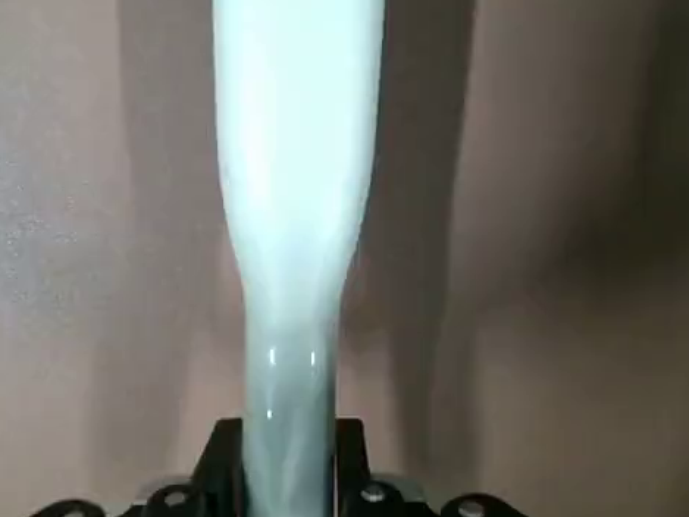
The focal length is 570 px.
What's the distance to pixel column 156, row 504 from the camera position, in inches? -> About 4.1 in
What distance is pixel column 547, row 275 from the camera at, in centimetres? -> About 20.2 cm
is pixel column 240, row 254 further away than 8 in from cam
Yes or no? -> No
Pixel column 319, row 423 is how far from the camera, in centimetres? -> About 12.7 cm
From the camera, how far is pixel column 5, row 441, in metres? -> About 0.209 m
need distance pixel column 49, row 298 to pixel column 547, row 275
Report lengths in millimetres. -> About 175 mm
